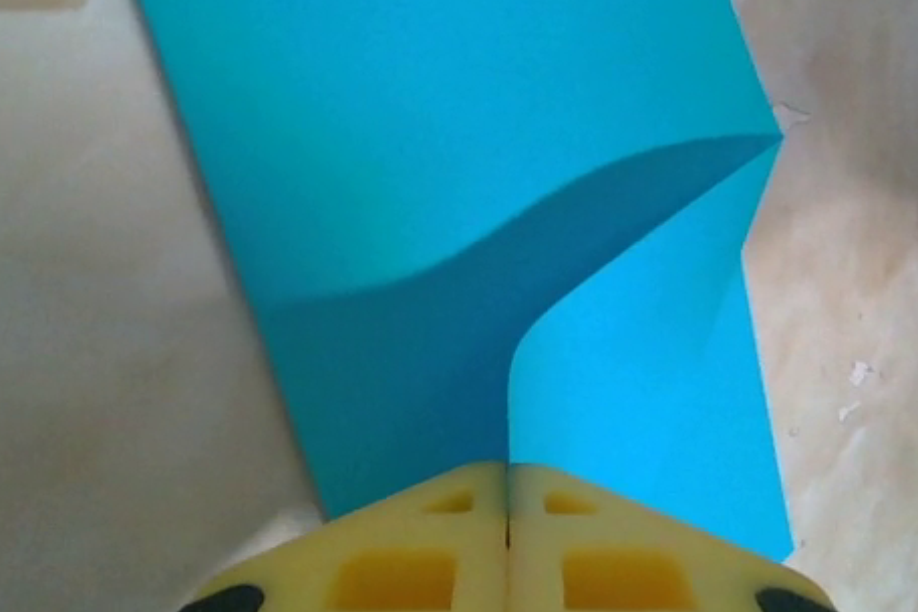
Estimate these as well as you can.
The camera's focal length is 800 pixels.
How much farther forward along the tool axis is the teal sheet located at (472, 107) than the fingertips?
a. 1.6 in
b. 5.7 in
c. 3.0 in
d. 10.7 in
a
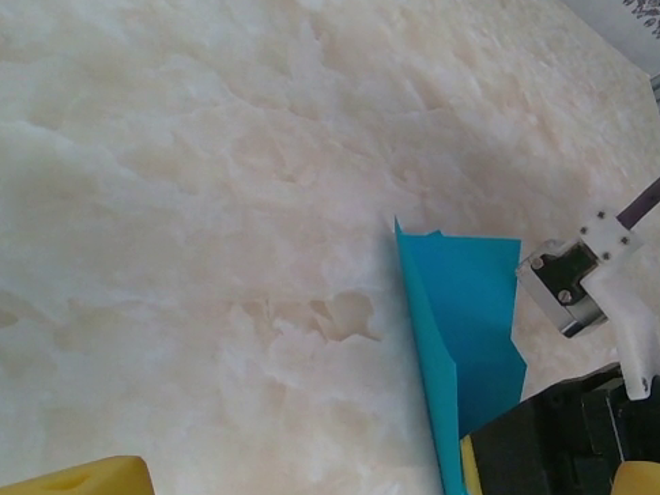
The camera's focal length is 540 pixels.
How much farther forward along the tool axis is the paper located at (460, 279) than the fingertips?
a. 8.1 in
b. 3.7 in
a
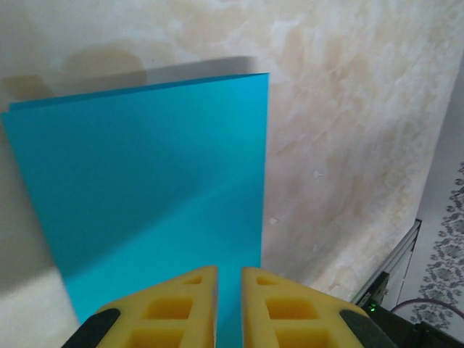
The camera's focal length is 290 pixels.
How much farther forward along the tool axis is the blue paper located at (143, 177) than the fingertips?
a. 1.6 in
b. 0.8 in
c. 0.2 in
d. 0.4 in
b
